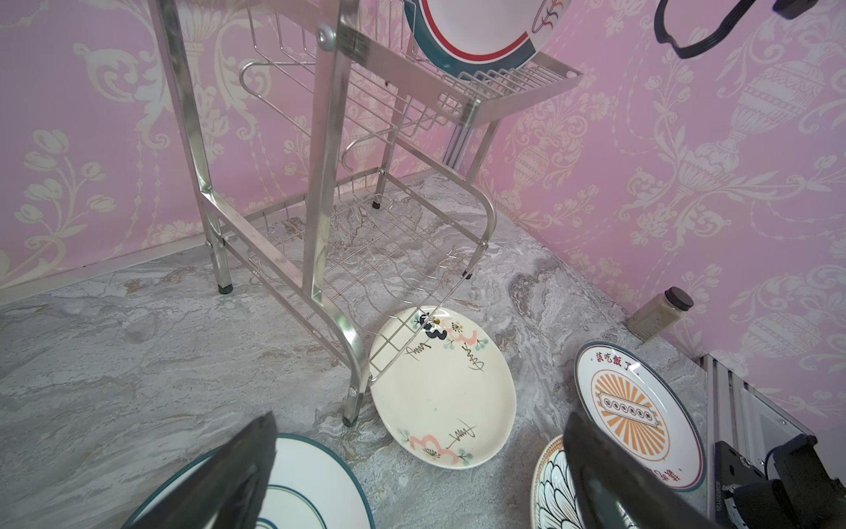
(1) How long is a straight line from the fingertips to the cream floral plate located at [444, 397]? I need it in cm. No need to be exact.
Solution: 32
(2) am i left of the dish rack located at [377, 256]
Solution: No.
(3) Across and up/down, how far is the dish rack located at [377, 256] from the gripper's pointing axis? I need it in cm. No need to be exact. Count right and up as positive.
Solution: [-7, -14]
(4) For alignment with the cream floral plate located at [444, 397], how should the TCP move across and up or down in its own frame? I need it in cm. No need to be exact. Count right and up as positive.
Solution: [4, -24]
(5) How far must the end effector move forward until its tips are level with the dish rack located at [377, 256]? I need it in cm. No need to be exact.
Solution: 41
